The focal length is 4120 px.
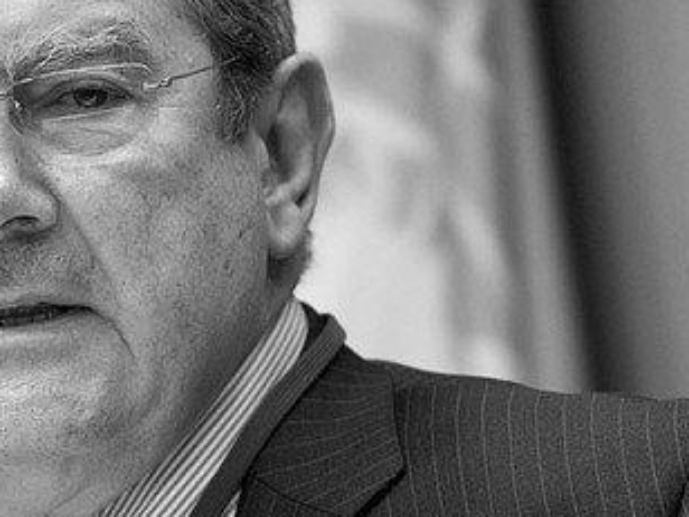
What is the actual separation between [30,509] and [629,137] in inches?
148

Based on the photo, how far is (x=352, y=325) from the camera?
8184mm

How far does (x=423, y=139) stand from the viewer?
327 inches

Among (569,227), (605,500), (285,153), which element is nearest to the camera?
(605,500)

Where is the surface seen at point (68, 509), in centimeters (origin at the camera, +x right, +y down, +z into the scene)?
(-32, 29, 478)

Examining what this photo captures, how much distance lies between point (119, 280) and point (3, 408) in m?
0.20

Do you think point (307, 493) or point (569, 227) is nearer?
point (307, 493)

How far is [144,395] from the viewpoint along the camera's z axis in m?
4.62

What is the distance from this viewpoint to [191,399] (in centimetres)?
475

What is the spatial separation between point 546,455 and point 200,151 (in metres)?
0.58

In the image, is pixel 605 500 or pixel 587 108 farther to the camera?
pixel 587 108

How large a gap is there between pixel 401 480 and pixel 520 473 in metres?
0.21

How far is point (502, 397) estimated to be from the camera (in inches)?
189

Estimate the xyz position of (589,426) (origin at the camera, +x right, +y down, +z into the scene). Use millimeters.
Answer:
(270, 185, 4546)

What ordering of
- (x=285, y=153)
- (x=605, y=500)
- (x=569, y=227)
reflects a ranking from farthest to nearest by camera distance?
(x=569, y=227) > (x=285, y=153) > (x=605, y=500)

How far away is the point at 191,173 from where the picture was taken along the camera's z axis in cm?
476

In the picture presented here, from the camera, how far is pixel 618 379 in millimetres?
8333

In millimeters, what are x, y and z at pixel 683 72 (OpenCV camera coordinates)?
(677, -371, 8250)

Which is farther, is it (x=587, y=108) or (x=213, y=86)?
(x=587, y=108)

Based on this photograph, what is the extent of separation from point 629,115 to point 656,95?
98 millimetres

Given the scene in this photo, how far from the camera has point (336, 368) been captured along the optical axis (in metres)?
5.07

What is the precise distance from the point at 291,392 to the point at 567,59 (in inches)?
146

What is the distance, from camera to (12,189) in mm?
4542
